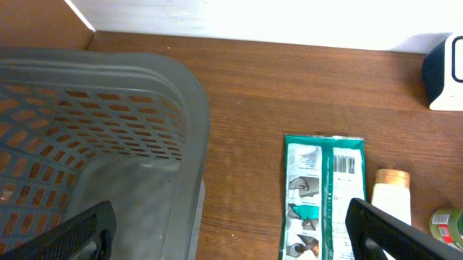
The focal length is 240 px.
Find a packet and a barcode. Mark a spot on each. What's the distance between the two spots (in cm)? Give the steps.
Packet: pixel (325, 159), depth: about 42.3 cm
Barcode: pixel (344, 162), depth: about 41.7 cm
Gap in the image plane: about 3.2 cm
Depth gap = 42.3 - 41.7 = 0.6 cm
Straight-line distance = sqrt(gap in the image plane^2 + depth gap^2) = sqrt(3.2^2 + 0.6^2) = 3.3 cm
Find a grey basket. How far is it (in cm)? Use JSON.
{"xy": [105, 112], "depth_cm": 27.3}
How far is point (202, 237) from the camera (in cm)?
40.5
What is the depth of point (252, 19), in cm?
50.8
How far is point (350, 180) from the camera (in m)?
0.407
